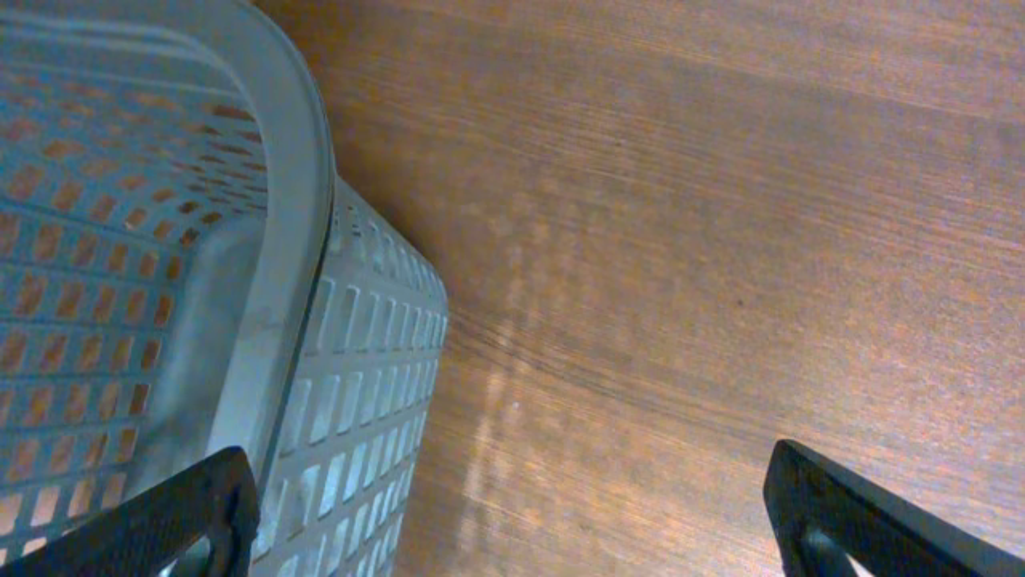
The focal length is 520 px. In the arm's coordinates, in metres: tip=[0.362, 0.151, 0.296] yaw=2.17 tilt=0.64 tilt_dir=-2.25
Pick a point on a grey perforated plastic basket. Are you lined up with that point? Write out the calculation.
Grey perforated plastic basket: pixel (180, 207)
Going straight down, the gripper lands at: (597, 395)
Gap right in the image ≈ -0.309 m
Gap up in the image ≈ 0.137 m
Image right, in the arm's axes = (cos(yaw), sin(yaw)) = (cos(2.17), sin(2.17)) = (-0.564, 0.826)
Image up, in the arm's axes = (-sin(yaw), cos(yaw)) = (-0.826, -0.564)
Move = gap right · image right + gap up · image up = -0.309 · (-0.564, 0.826) + 0.137 · (-0.826, -0.564) = (0.061, -0.333) m
New position = tip + move = (0.362, 0.151) + (0.061, -0.333) = (0.423, -0.182) m
Distance to move = √(0.061² + (-0.333)²) = 0.339 m
Lined up (within 0.02 m)? 0.339 ≥ 0.02, so no
